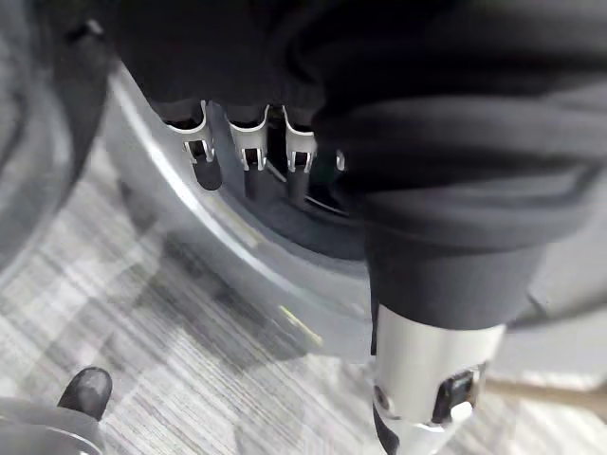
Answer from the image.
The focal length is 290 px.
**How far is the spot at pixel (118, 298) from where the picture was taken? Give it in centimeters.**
52 centimeters from the camera.

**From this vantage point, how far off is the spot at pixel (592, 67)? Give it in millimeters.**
38 millimeters or so.

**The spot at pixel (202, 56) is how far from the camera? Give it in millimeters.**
Approximately 69 millimeters.

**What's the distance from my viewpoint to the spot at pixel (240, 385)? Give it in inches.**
Maybe 22 inches.

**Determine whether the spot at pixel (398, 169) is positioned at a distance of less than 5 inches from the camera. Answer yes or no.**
yes

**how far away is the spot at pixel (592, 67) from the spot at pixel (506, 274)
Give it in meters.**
The distance is about 0.04 meters.

